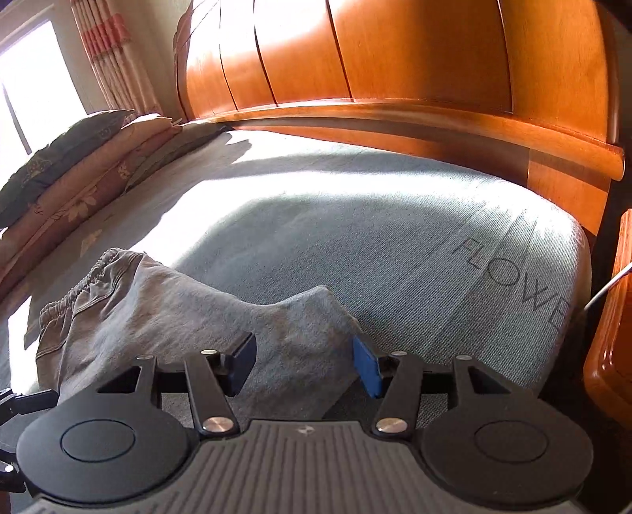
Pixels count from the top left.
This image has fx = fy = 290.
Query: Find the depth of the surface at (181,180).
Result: The camera is 0.626 m from the surface at (181,180).
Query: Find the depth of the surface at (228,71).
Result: The camera is 0.677 m from the surface at (228,71).
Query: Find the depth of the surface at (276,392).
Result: The camera is 0.150 m from the surface at (276,392).
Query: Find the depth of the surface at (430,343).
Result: The camera is 0.162 m from the surface at (430,343).
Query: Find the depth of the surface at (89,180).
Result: The camera is 0.785 m from the surface at (89,180).
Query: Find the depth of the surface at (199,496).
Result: The camera is 0.036 m from the surface at (199,496).
